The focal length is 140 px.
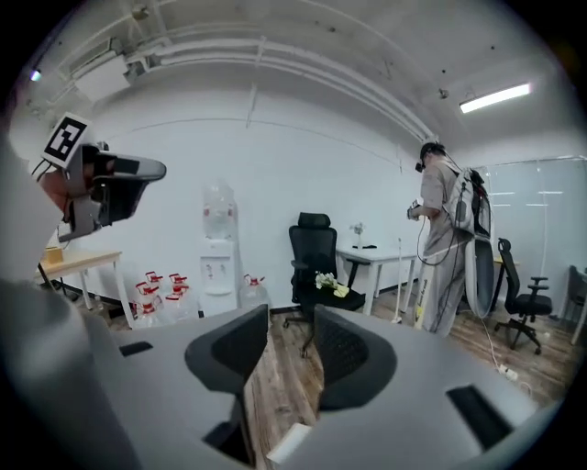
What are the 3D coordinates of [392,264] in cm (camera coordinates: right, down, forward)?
(157.5, 41.2, 191.0)

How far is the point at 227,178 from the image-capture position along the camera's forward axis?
1184 millimetres

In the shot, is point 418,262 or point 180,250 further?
point 418,262

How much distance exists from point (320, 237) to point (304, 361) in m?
1.09

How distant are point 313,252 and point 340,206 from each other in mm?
686

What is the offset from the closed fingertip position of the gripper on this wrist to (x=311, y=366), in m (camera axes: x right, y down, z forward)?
(0.136, 0.849, 0.659)

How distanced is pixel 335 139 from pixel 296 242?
4.592ft

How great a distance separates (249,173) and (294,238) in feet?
2.53

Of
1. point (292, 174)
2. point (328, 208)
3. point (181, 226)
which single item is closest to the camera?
point (181, 226)

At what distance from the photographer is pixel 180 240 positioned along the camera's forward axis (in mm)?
1090

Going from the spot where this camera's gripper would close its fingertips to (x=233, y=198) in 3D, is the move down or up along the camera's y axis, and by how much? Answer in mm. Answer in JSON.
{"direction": "up", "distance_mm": 401}

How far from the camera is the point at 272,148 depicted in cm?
128.5

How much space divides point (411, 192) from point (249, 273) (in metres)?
2.97

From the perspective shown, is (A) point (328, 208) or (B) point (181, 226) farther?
(A) point (328, 208)

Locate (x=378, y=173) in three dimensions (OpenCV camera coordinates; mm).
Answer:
(1253, -957, 1737)

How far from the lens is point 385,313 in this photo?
136.8cm

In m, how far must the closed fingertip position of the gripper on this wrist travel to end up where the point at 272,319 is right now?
1.46

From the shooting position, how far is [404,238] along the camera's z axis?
2.00 metres

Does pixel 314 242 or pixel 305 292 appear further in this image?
pixel 314 242

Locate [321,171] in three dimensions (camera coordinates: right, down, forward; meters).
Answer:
(0.322, -0.770, 1.462)

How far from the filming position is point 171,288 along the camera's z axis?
0.88 meters

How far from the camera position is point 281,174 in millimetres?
1332

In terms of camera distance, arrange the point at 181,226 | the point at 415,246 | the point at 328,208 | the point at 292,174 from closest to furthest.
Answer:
1. the point at 181,226
2. the point at 292,174
3. the point at 328,208
4. the point at 415,246

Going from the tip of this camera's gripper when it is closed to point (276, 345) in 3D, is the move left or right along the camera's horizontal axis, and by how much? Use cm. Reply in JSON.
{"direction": "left", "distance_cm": 12.9}

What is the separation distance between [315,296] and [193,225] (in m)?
1.25

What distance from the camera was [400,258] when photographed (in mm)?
1129

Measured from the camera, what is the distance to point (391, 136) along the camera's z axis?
1829 mm
